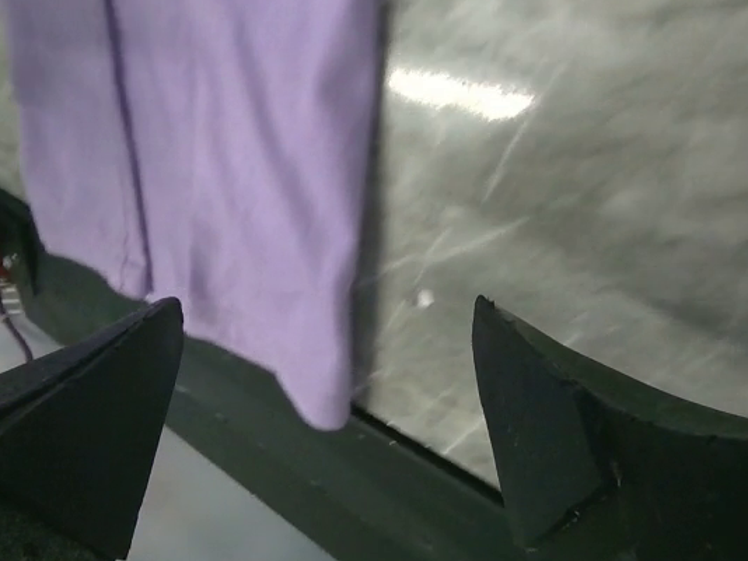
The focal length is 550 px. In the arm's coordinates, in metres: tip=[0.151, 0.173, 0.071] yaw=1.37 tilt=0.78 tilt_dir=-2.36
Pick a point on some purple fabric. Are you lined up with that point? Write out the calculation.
Purple fabric: pixel (195, 45)
Spot straight below the gripper: (443, 232)
Offset right in the image: about -0.113 m
Offset up in the image: about 0.055 m
Image right, in the arm's axes = (cos(yaw), sin(yaw)) = (cos(1.37), sin(1.37)) = (0.199, 0.980)
Image up, in the arm's axes = (-sin(yaw), cos(yaw)) = (-0.980, 0.199)
Move = offset right * image right + offset up * image up = -0.113 * (0.199, 0.980) + 0.055 * (-0.980, 0.199) = (-0.076, -0.100) m
Goal = tip + move = (0.151, 0.173) + (-0.076, -0.100) = (0.075, 0.073) m
Length of the move = sqrt((-0.076)^2 + (-0.100)^2) = 0.126 m
Lined up (within 0.02 m)? 0.126 >= 0.02, so no
